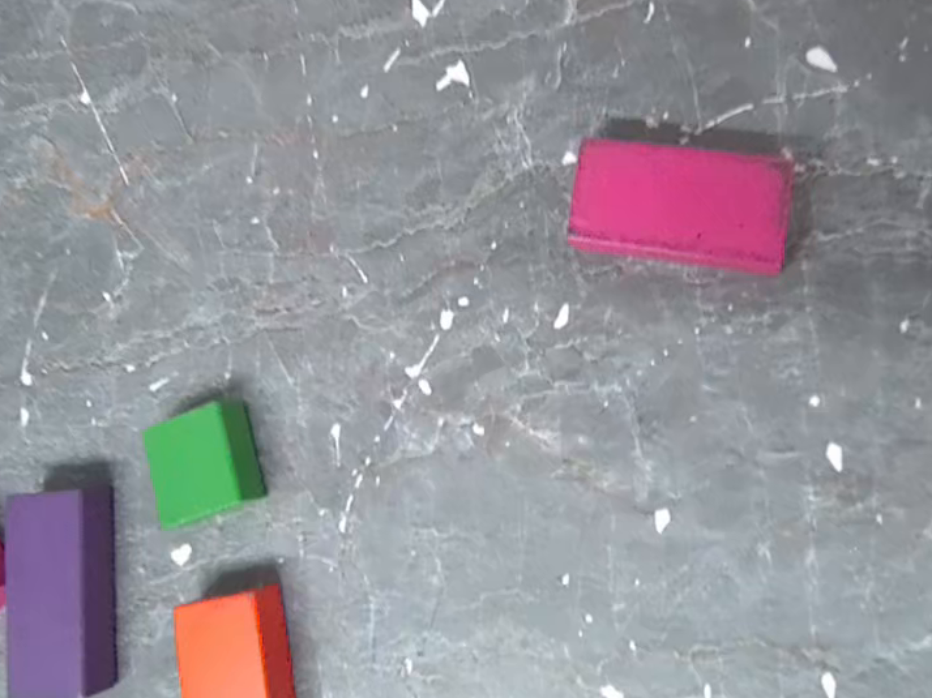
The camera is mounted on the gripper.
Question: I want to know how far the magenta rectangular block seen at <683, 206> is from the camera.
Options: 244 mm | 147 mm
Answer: 244 mm

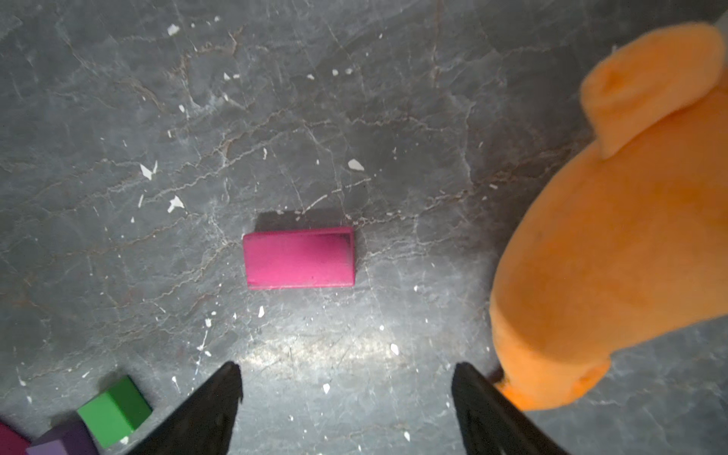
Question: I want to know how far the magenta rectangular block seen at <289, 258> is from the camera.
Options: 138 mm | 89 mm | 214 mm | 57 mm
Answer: 138 mm

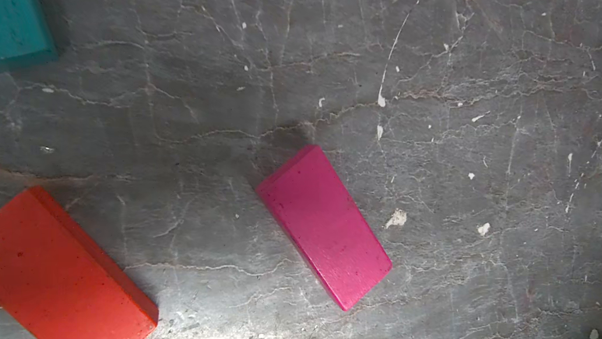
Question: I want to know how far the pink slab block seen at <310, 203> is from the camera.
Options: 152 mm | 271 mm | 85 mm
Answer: 152 mm

